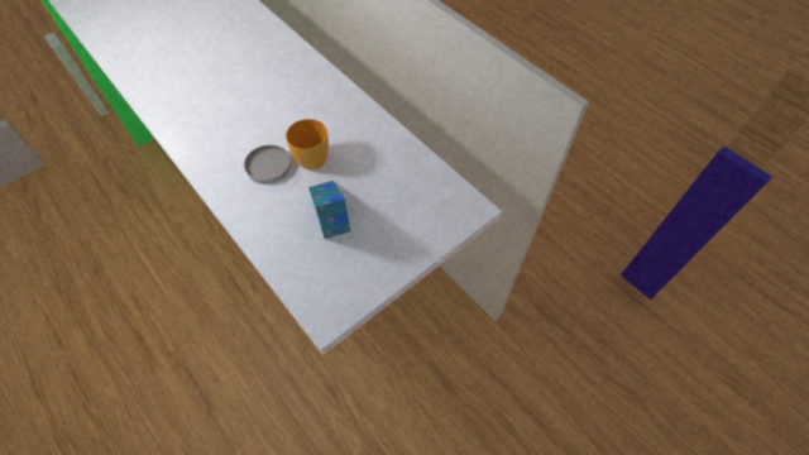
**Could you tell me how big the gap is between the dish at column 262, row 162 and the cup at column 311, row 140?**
1.2 cm.

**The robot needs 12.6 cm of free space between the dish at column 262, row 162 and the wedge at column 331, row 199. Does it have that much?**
No.

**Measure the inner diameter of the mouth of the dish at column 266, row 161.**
10.7 cm.

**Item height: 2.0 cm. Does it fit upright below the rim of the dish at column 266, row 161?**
No.

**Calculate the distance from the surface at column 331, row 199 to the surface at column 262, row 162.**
28.9 cm.

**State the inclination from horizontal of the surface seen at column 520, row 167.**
90 deg.

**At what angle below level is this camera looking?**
57 deg.

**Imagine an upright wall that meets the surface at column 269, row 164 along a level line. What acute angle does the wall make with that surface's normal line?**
0 deg.

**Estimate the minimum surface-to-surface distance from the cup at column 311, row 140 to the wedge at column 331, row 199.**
4.3 cm.

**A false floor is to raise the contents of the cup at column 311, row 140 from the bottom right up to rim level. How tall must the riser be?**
8.9 cm.

